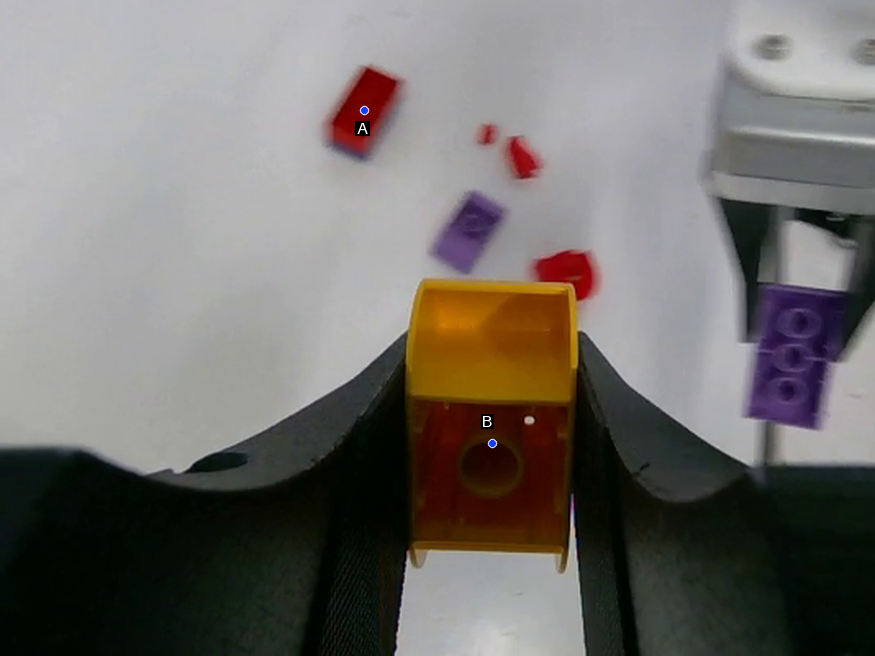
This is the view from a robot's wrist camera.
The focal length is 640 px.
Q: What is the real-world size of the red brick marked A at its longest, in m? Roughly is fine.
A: 0.07 meters.
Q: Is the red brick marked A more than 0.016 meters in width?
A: Yes
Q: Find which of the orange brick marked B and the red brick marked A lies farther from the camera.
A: That would be the red brick.
